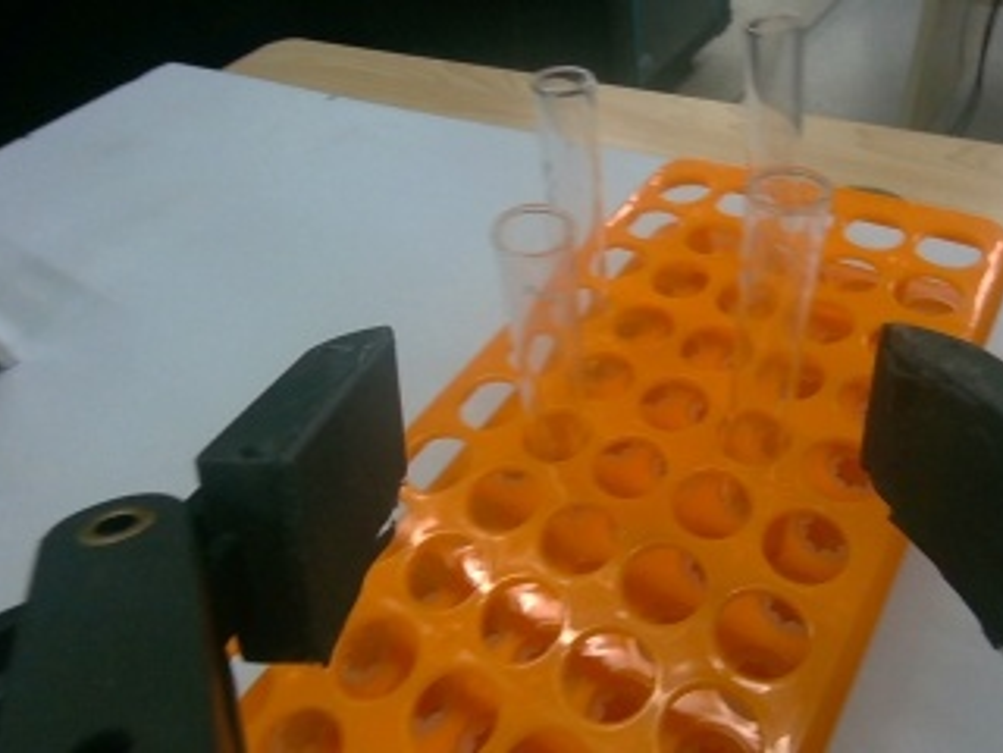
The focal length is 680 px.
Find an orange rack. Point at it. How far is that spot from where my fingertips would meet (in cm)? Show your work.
Where the fingertips would meet: pixel (638, 428), depth ≈ 11.2 cm
Orange rack: pixel (622, 603), depth ≈ 14.5 cm
Ahead = object depth - fingertip depth = 14.5 - 11.2 = 3.3 cm
Right of the fingertips ≈ -0.1 cm
Down from the fingertips ≈ 4.0 cm
Straight-line distance = √(ahead² + right² + down²) = √(3.3² + (-0.1)² + 4.0²) = 5.2 cm
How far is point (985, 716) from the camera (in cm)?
16.4
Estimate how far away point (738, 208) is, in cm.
23.8
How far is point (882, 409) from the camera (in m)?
0.099
